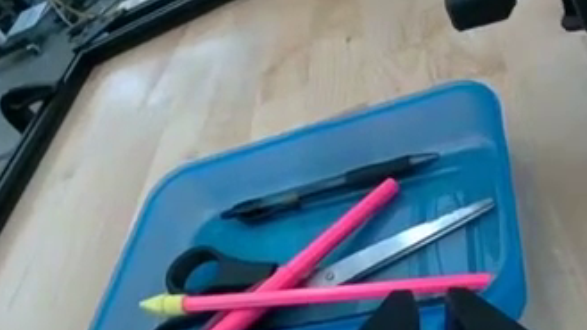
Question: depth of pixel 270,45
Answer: 539 mm.

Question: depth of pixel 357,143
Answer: 328 mm.

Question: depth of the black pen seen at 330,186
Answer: 334 mm.

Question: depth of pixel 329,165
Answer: 339 mm.

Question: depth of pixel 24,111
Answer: 699 mm.

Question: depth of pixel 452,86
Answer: 294 mm.

